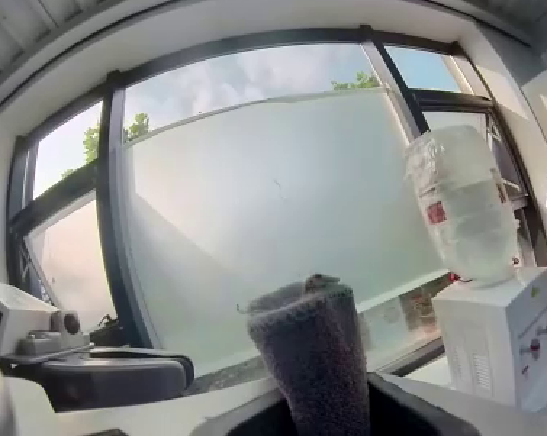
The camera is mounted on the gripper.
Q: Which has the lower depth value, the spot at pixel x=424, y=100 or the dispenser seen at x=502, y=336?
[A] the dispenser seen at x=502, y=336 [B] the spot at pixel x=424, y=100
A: A
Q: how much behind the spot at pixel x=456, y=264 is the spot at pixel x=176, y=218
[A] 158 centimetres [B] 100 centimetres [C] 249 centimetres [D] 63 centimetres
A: D
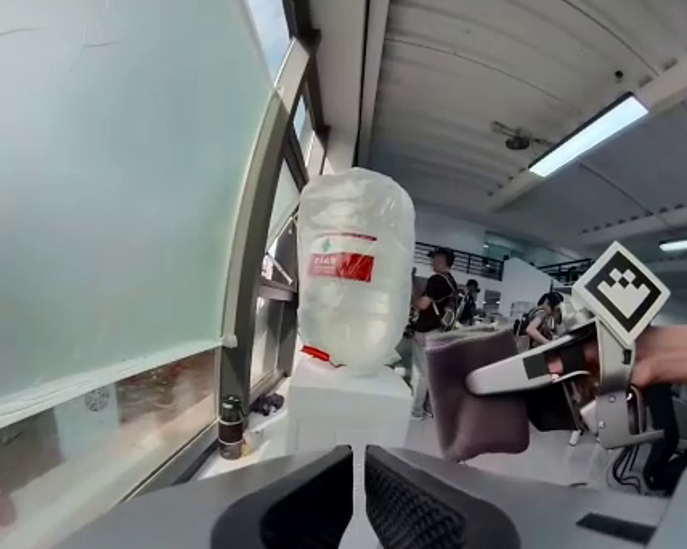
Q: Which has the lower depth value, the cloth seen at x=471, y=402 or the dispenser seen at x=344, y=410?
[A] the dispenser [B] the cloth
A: B
